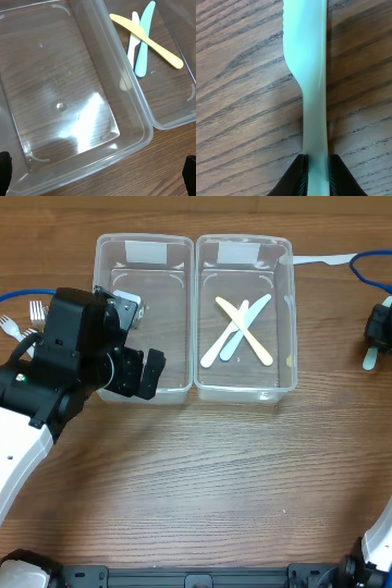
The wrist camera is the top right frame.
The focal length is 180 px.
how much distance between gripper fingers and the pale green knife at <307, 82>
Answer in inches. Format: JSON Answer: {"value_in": 1.7}
